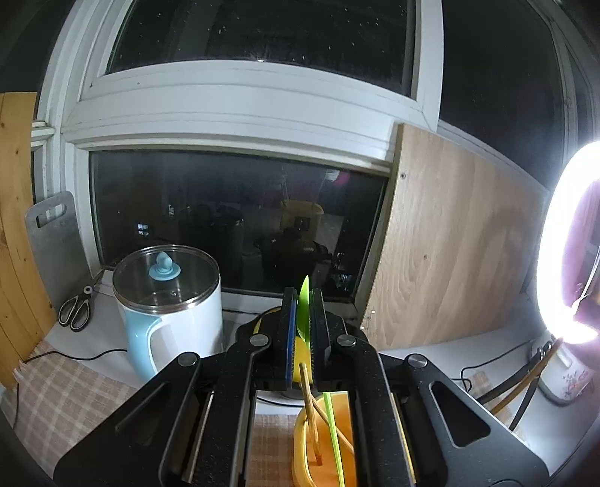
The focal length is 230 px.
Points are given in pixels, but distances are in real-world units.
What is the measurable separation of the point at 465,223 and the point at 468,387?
33.2 cm

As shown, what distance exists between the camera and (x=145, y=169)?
0.360 m

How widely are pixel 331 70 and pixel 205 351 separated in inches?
18.64

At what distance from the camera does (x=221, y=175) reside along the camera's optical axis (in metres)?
0.382

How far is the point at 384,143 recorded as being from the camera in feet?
1.063

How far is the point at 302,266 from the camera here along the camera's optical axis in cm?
46.9

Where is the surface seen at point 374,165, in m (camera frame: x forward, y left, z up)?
(0.356, -0.122, 0.119)

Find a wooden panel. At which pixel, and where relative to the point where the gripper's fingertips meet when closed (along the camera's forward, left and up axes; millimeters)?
[442,254], offset (230, -255, 3)

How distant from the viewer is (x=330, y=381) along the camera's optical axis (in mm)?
62

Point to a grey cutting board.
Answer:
(53, 239)

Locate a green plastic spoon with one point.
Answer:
[304, 299]

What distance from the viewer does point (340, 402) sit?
177mm

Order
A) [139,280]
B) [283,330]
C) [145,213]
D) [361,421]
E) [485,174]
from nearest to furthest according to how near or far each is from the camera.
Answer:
[361,421], [283,330], [139,280], [485,174], [145,213]

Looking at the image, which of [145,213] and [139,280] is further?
[145,213]

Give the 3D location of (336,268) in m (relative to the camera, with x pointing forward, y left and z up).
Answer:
(0.476, -0.075, -0.065)

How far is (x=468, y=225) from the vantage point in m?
0.352

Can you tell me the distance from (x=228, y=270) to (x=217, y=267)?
0.447 feet

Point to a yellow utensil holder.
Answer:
(300,446)

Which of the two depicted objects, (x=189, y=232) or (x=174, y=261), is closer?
(x=174, y=261)

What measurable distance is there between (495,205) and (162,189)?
2.187 feet

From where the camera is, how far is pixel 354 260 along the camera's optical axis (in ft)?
1.550
